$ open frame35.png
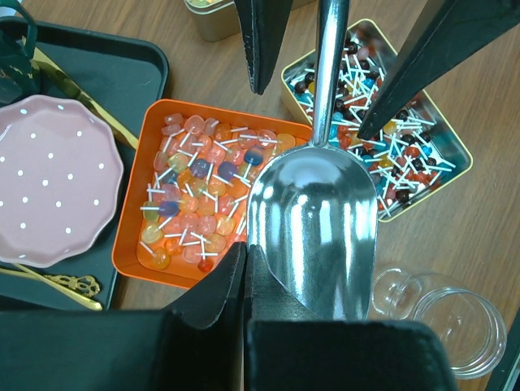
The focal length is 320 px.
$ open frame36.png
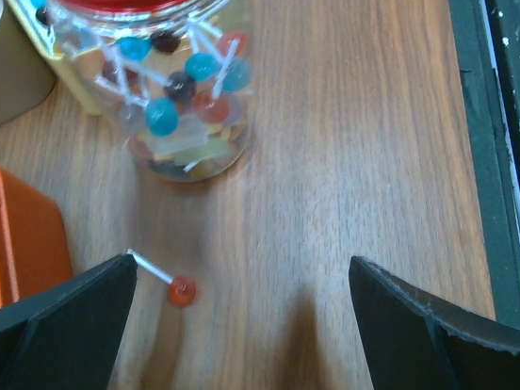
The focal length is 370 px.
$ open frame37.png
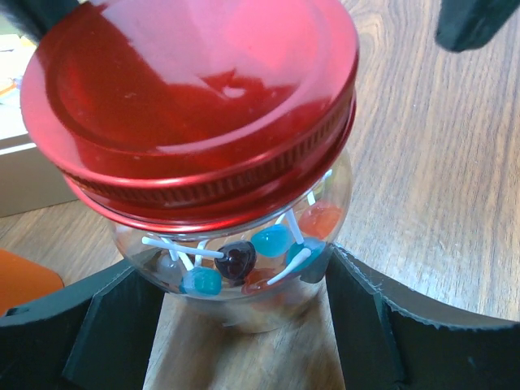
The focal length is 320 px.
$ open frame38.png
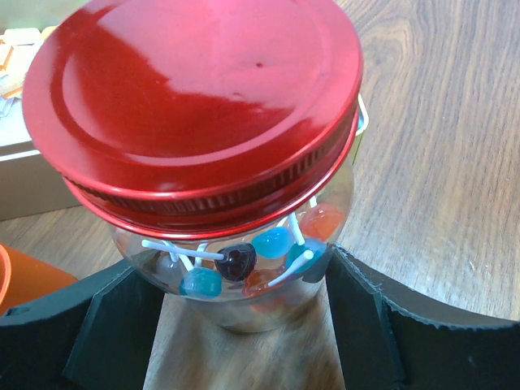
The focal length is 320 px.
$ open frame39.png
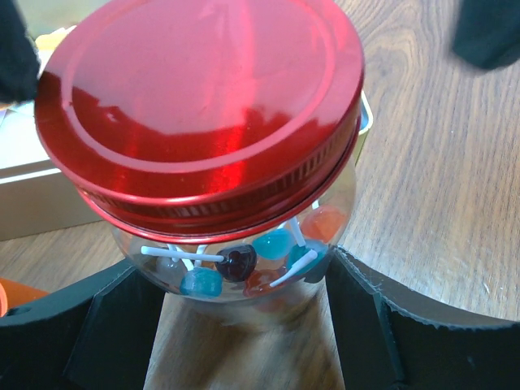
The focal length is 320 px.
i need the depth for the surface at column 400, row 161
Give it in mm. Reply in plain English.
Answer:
Estimated at 201 mm.
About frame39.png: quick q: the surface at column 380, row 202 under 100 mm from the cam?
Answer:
nope
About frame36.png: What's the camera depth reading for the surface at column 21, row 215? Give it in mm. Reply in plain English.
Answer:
160 mm from the camera.
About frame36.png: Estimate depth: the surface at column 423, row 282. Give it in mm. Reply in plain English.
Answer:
Looks like 196 mm.
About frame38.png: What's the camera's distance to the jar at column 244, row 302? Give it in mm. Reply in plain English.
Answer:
94 mm.
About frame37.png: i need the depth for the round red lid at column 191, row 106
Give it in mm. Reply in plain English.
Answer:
I'd say 53 mm.
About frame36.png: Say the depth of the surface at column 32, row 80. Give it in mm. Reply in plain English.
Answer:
Approximately 212 mm.
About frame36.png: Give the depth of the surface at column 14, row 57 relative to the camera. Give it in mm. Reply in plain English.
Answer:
196 mm or so.
